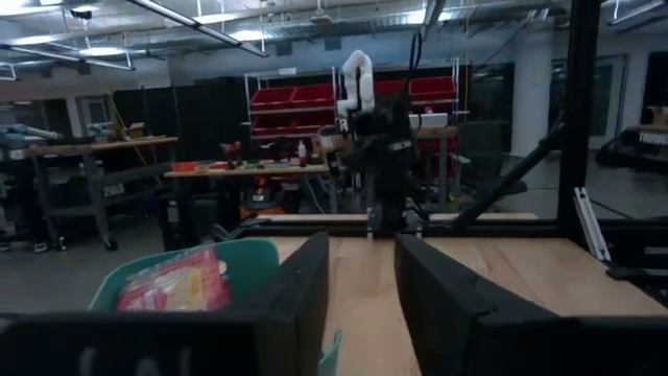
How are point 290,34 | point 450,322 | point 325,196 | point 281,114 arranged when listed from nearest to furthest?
point 450,322
point 325,196
point 281,114
point 290,34

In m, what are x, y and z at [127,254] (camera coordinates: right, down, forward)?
(-2.012, 0.609, 3.236)

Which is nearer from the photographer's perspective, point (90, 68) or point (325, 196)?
point (325, 196)

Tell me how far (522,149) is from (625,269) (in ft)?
15.659

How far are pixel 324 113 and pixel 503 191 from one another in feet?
12.388

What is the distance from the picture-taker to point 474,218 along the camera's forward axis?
0.757 meters

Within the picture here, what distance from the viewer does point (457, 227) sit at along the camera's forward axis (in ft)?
2.475

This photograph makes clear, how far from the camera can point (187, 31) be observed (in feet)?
16.306

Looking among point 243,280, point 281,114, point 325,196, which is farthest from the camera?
point 281,114

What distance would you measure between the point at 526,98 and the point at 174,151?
4.848 meters

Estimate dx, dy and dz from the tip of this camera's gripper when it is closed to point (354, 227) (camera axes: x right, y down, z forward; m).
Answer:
(0.033, 0.068, 0.706)

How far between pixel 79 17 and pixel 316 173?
384.5cm

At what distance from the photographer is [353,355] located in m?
0.386

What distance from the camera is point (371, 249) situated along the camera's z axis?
2.314ft

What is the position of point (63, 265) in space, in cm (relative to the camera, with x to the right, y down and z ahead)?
(-248.2, 67.8, 303.6)

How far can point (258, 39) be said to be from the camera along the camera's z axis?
4.932 metres

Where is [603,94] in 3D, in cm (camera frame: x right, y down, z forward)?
(380.1, -137.3, 474.6)

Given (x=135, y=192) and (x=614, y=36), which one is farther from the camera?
(x=614, y=36)

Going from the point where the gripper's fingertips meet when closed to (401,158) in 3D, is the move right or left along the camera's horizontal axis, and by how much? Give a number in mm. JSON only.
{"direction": "right", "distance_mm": 105}

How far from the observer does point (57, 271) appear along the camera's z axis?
2939 millimetres

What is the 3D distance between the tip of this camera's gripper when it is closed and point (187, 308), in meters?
0.229

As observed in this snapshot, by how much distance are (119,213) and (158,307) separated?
4.359 meters

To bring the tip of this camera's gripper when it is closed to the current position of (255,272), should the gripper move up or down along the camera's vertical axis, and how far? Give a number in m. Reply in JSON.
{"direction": "down", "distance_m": 0.086}

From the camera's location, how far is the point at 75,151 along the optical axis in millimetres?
3290

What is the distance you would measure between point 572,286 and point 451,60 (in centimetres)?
474.1

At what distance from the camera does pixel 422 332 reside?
3.25 inches

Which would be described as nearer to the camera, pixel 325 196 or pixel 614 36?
pixel 325 196
